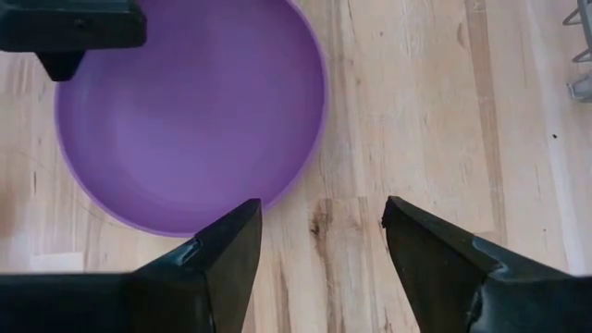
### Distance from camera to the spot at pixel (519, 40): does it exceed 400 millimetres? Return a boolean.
false

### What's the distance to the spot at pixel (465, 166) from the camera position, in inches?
Maybe 8.4 inches.

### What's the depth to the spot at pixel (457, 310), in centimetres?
I'd say 6.7 centimetres.

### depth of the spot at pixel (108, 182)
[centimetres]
The camera is 22.1 centimetres from the spot at pixel (108, 182).

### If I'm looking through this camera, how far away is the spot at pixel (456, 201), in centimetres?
21.3 centimetres.

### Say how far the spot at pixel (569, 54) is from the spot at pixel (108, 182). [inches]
My estimate is 13.8 inches.

